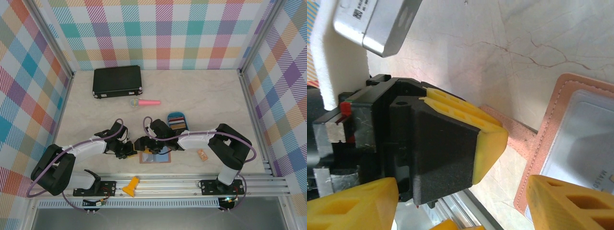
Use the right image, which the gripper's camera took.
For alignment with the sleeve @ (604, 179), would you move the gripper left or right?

right

